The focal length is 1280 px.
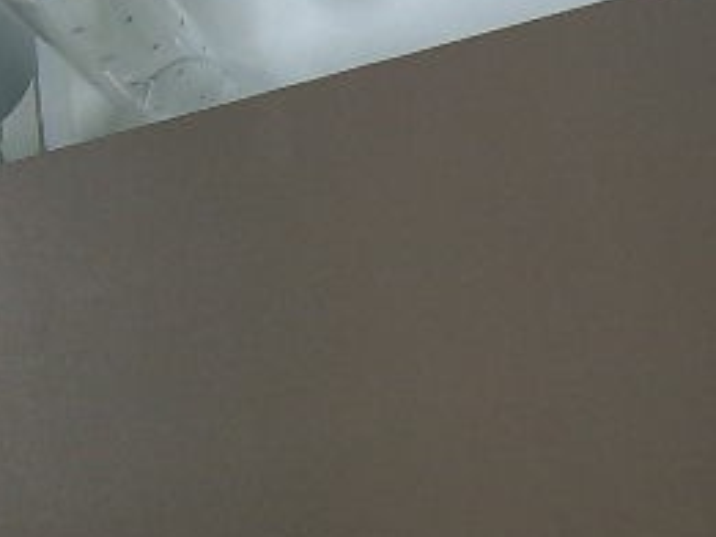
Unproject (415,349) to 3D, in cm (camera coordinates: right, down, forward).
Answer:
(2.3, 3.2, 50.2)

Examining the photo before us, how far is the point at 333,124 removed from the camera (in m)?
0.547

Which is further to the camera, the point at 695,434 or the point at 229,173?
the point at 229,173

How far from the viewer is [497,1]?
0.663m

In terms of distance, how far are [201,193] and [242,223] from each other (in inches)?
0.97

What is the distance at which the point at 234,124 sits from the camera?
0.561 metres

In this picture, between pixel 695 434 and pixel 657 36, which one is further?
pixel 657 36

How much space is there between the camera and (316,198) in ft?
1.764

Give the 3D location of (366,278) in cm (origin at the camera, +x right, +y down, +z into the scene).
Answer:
(0.4, 0.4, 51.9)

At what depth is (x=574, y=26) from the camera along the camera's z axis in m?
0.528

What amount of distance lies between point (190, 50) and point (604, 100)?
220 millimetres

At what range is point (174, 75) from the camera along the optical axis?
63.6cm

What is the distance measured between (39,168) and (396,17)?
0.671 ft

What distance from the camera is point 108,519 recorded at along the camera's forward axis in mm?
519

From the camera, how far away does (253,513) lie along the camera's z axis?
50.1 cm

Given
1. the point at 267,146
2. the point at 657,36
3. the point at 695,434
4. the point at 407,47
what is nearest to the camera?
the point at 695,434

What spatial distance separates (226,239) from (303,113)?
6.3cm

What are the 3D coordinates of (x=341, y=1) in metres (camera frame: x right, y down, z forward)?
(-0.008, -0.141, 0.691)

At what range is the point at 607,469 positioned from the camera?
18.23 inches

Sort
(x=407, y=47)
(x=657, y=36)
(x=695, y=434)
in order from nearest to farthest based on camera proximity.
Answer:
(x=695, y=434) < (x=657, y=36) < (x=407, y=47)

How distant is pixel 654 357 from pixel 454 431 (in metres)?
0.082

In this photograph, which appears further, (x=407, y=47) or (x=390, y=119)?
(x=407, y=47)

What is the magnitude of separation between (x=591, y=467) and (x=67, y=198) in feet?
0.848
